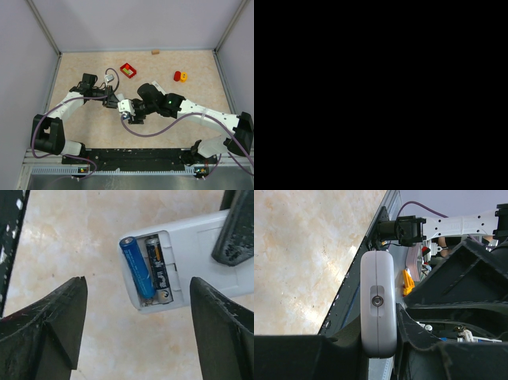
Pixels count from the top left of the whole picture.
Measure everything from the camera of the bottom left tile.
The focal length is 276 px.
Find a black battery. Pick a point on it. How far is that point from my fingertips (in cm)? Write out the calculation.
Where the fingertips would meet: at (136, 283), depth ≈ 14.9 cm
Black battery: at (157, 269), depth ≈ 17.0 cm
Ahead = object depth - fingertip depth = 17.0 - 14.9 = 2.1 cm
Right of the fingertips ≈ 1.2 cm
Down from the fingertips ≈ -0.6 cm
Distance = √(ahead² + right² + down²) = √(2.1² + 1.2² + (-0.6)²) = 2.5 cm
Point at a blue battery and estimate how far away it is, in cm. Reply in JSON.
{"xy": [137, 267], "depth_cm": 16.8}
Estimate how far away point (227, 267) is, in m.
0.163
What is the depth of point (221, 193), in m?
0.371
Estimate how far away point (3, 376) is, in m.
0.063
